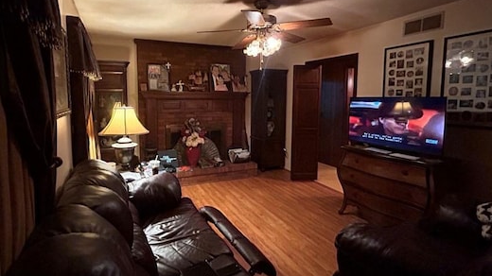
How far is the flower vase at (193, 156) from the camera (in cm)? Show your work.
Opposite edges: (193, 146), (193, 167)
True span ≈ 35.9 cm
Span in pixels = 167 - 146 = 21 px
Focal length ≈ 250 px
Depth = focal length * true span / span in pixels = 250 * 35.9 / 21 = 427.4 cm
